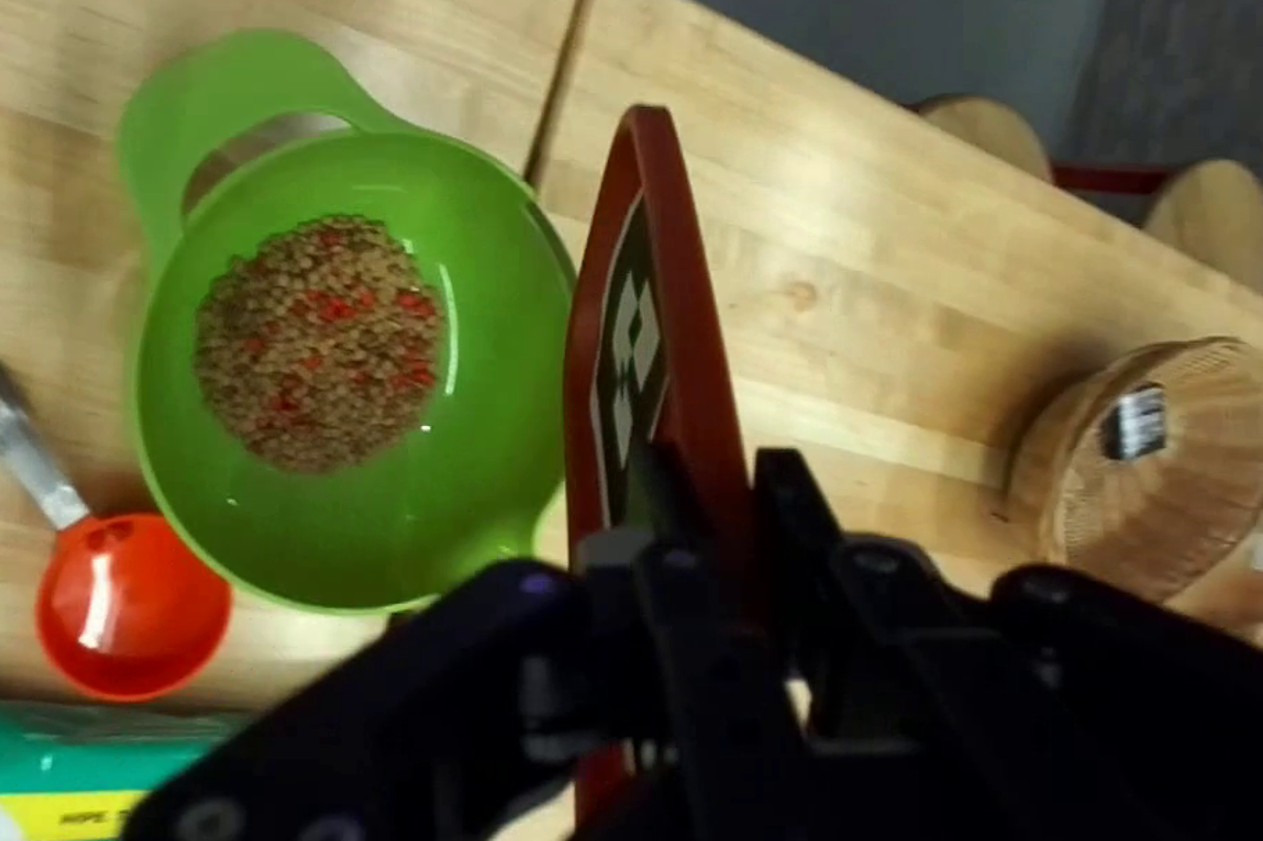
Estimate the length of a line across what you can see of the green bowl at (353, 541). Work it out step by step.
True size ≈ 20.8 cm
Opposite edges: (334, 59), (369, 611)
Apparent size = √((369 - 334)² + (611 - 59)²) = 553 px
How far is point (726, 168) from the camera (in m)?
0.542
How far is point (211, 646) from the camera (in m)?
0.418
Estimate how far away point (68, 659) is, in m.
0.399
